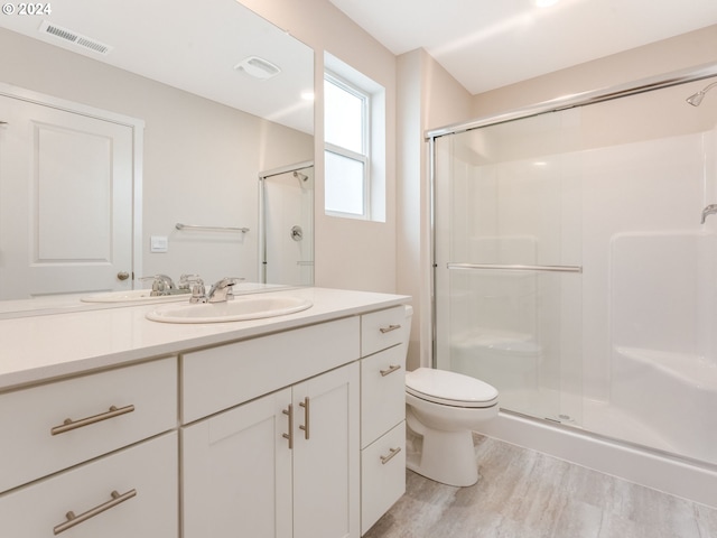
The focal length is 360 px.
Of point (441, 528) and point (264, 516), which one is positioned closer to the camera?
point (264, 516)

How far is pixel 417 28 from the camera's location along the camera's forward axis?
2021 millimetres

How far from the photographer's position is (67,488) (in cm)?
59

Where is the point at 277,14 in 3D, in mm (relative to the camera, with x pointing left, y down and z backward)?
(364, -1141, -1592)

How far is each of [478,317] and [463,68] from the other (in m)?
1.71

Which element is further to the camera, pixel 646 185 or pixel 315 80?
pixel 646 185

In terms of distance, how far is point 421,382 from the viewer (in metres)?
1.75

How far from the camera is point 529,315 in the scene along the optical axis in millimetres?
2123

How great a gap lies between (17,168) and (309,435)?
1.07 meters

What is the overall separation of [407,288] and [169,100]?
162cm

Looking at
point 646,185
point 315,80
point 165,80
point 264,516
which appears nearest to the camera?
point 264,516

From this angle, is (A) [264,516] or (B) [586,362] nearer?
(A) [264,516]

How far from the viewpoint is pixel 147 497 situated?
68 cm

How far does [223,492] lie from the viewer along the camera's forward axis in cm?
80

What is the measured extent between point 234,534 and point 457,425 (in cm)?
106

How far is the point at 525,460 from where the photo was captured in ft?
5.98

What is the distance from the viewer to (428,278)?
229cm

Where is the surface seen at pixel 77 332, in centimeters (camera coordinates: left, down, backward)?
(63, 14, -80)

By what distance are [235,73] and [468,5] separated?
1273 mm

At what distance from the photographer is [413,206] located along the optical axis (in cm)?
226

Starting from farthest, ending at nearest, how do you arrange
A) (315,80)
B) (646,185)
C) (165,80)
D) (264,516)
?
(646,185), (315,80), (165,80), (264,516)

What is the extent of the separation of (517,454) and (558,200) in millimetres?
1404

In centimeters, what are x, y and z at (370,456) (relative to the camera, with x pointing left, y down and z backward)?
(-4, 66, -124)
